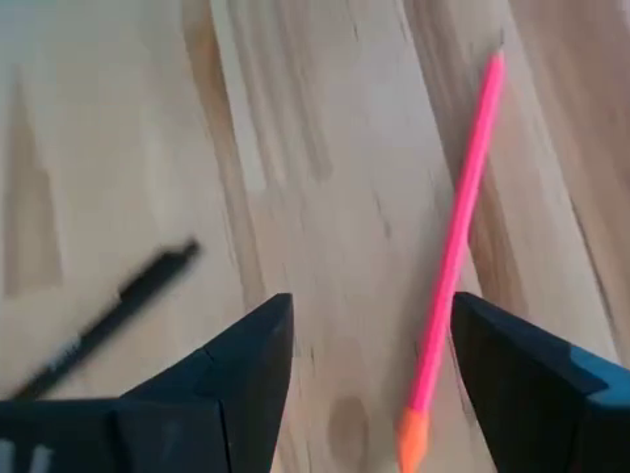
From the black pen at (x=106, y=322), how far is the pink stick at (x=454, y=250) (millimetres)? Leave out the unit.
154
nearer the camera? the black pen at (x=106, y=322) or point (x=592, y=344)
point (x=592, y=344)
Less than 70 millimetres from the camera: is that where the pink stick at (x=454, y=250) is? True or false?
False
How much is the distance from point (x=629, y=80) to point (x=433, y=193) (millimetres)? Leave out the unit.
93
From the camera, how far is point (x=482, y=452) (millimetres)? Leave out the unit.
161
how far between point (x=482, y=452) and point (x=592, y=344)
Measure in millimetres. Leave out the unit.
60
What's the depth of point (x=433, y=193) in this frame (millimetres)? Leave out the unit.
177
Compute the norm of the vector from point (x=576, y=262) to point (x=134, y=289). Measure in millimetres. Leave out the unit.
187
